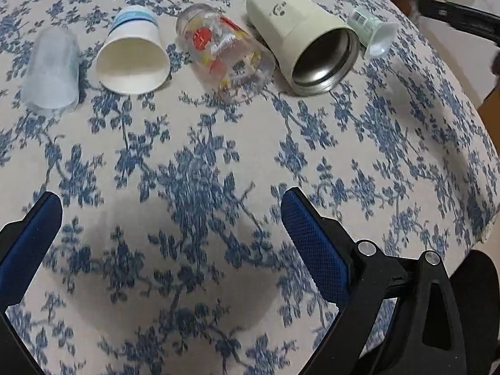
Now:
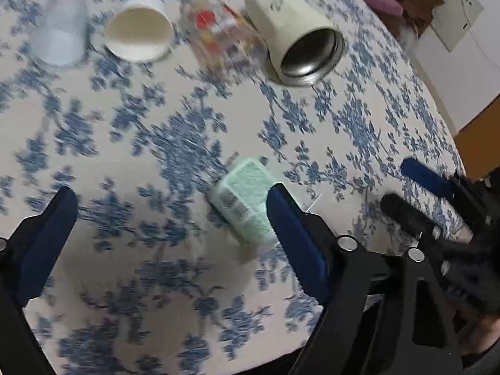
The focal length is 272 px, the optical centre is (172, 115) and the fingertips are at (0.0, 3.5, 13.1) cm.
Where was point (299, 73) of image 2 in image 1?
[314, 80]
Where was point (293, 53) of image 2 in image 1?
[304, 60]
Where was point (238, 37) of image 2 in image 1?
[242, 52]
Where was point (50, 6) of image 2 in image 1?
[38, 46]
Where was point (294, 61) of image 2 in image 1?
[307, 67]
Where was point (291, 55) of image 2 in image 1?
[303, 62]
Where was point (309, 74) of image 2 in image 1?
[324, 79]
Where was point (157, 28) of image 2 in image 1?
[151, 55]
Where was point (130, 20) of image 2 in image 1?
[120, 51]
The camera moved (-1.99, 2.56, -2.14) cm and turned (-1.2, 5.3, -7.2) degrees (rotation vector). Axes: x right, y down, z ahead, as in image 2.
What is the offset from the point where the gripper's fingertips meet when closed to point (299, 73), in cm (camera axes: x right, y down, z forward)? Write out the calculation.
Match in image 1: (314, 80)
Lens distortion: too large to triangulate
Depth by eye ≈ 30.8 cm
Right of the camera ≈ 15.7 cm
Down from the camera ≈ -5.2 cm
From the fingertips = (right, down, depth) - fingertips = (15.7, -5.2, 30.8) - (0.0, 3.5, 13.1) = (15.7, -8.7, 17.7) cm
Between the fingers? no
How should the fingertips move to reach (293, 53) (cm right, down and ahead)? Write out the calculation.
Match in image 1: (304, 60)
Lens distortion: too large to triangulate
Depth by eye ≈ 31.1 cm
Right of the camera ≈ 15.1 cm
Down from the camera ≈ -7.7 cm
From the fingertips = (right, down, depth) - fingertips = (15.1, -7.7, 31.1) - (0.0, 3.5, 13.1) = (15.1, -11.2, 18.0) cm
Between the fingers? no
